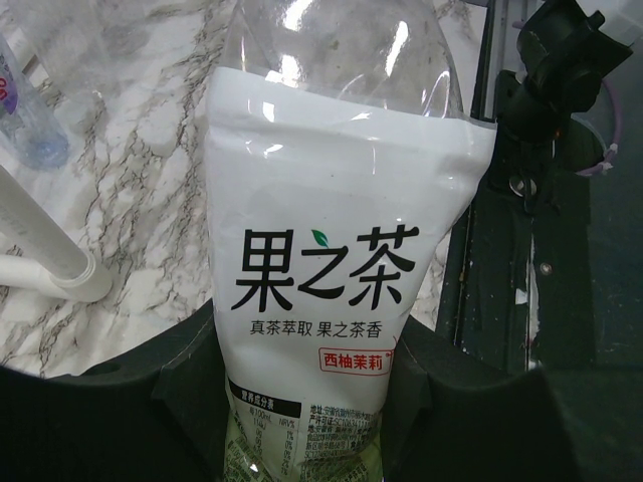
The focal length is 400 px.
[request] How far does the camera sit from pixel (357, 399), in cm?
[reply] Estimated at 10 centimeters.
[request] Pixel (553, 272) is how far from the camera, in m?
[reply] Approximately 0.39 meters.
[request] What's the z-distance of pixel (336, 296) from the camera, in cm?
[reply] Depth: 9 centimeters.
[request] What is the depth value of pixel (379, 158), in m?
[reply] Close to 0.08 meters.
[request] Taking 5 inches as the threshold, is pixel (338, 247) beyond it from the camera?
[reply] no
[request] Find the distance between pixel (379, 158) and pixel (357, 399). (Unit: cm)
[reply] It comes to 6 centimeters.
